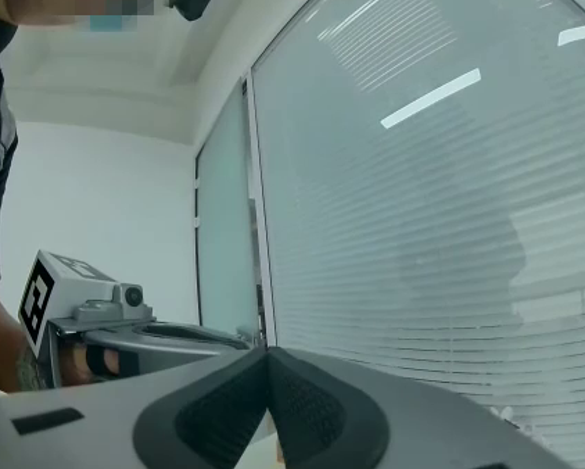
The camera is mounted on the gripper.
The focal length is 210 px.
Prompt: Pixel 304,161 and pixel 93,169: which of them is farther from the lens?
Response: pixel 93,169

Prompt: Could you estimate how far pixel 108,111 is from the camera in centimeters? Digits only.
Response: 123.8

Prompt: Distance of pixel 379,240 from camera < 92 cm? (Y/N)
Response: Y

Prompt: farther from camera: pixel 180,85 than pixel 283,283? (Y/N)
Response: Y

